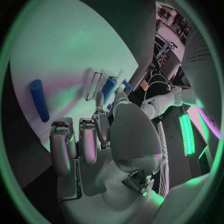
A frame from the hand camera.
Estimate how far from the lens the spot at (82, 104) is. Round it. 0.14m
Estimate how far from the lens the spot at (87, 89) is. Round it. 0.11m
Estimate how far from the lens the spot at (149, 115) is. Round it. 0.32m
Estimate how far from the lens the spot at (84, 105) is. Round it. 0.15m
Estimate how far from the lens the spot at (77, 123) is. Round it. 0.17m
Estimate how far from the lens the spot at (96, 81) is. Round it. 0.11m
